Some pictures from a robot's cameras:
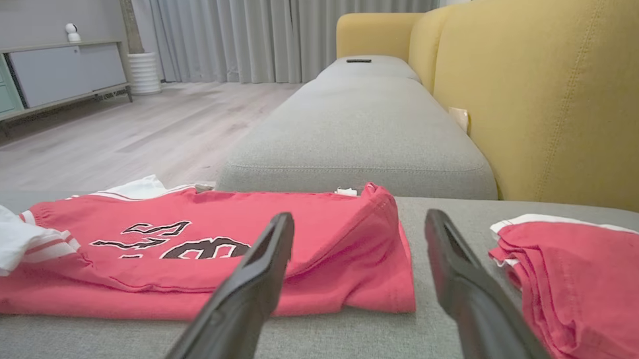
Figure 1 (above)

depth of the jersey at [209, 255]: 0.29 m
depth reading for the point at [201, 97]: 3.11 m
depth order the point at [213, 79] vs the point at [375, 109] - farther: the point at [213, 79]
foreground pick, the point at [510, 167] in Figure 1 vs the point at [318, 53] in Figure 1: the point at [510, 167] in Figure 1
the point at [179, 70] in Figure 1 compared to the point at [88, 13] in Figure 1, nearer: the point at [88, 13] in Figure 1
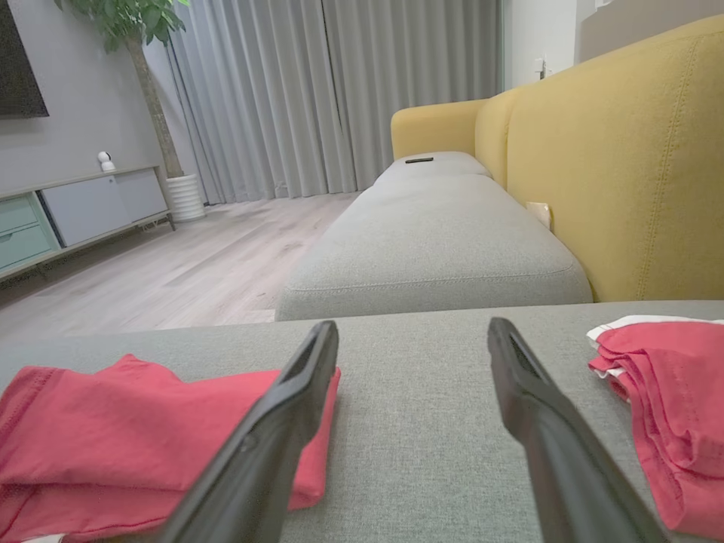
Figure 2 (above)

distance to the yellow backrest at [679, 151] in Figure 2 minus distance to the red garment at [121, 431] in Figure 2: 0.20 m
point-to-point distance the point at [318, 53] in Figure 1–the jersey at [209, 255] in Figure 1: 3.62 m
